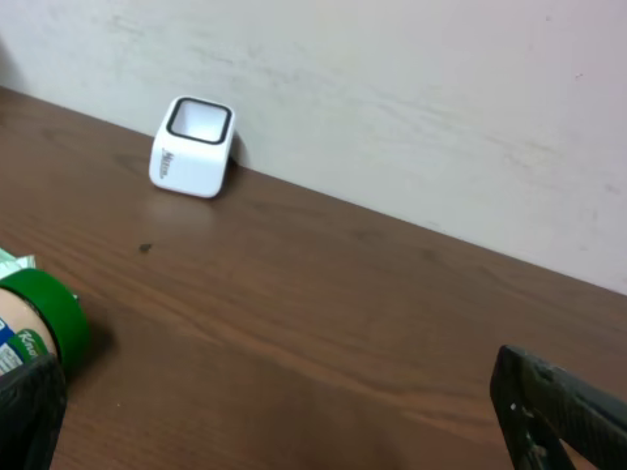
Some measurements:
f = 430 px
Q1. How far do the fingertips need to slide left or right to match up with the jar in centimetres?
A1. 13.3 left

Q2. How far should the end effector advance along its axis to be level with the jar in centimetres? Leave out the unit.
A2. 10.9

